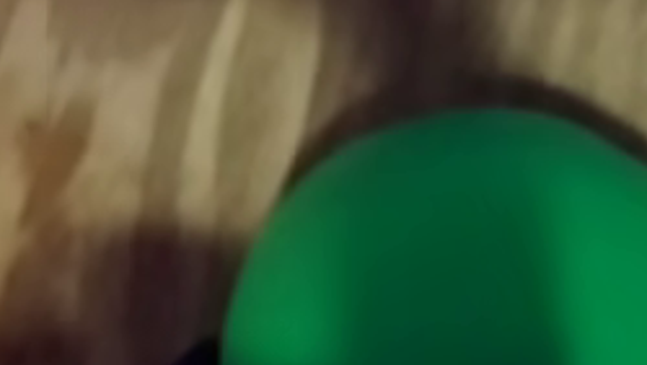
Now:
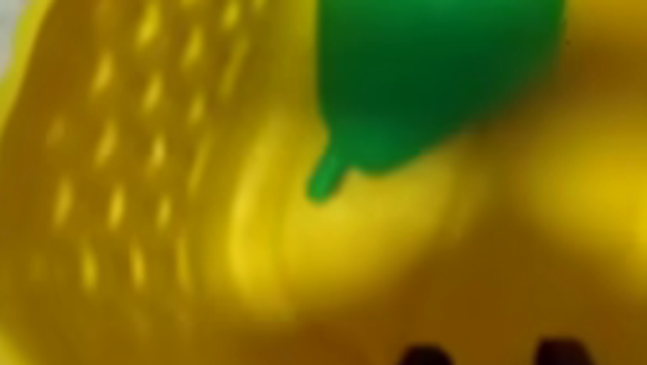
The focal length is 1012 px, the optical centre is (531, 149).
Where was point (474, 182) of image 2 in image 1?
out of view
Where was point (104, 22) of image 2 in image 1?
out of view
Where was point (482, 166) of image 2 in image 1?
out of view
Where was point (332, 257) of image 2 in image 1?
out of view
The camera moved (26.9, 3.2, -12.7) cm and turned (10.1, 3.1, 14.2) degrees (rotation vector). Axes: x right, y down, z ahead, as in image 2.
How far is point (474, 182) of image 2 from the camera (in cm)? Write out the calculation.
Match in image 1: out of view, so can't triangulate
Depth ≈ 28.4 cm
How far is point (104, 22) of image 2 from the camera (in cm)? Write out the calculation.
Match in image 1: out of view, so can't triangulate
Depth ≈ 19.6 cm
